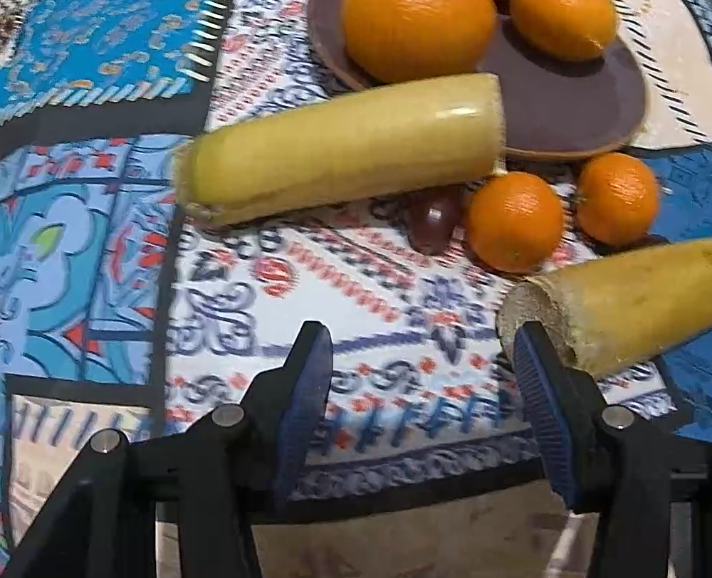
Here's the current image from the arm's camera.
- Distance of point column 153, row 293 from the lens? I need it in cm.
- 13.9cm
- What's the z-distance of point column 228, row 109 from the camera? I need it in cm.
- 18.3cm
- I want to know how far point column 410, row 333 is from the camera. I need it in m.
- 0.133m
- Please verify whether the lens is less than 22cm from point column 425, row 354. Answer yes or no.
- Yes
